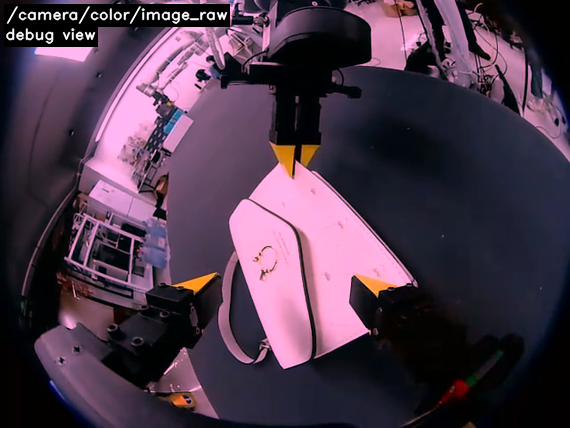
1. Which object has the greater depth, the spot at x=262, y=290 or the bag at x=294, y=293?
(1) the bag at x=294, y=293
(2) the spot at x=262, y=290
(2)
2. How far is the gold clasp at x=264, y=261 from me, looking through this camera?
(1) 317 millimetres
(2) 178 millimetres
(2)
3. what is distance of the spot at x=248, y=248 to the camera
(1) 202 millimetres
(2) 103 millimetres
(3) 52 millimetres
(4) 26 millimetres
(1)
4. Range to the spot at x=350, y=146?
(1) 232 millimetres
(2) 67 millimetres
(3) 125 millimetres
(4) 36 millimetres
(1)
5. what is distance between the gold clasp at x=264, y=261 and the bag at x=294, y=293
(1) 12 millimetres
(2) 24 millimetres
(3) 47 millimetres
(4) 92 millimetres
(3)
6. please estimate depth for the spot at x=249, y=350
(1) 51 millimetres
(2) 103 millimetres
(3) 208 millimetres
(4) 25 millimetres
(3)
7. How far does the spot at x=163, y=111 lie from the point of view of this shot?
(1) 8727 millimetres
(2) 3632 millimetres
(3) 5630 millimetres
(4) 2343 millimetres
(2)
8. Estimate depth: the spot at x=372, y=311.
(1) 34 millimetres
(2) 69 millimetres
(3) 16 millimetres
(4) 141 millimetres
(2)
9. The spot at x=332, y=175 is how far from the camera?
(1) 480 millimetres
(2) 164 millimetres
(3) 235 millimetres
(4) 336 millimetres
(3)
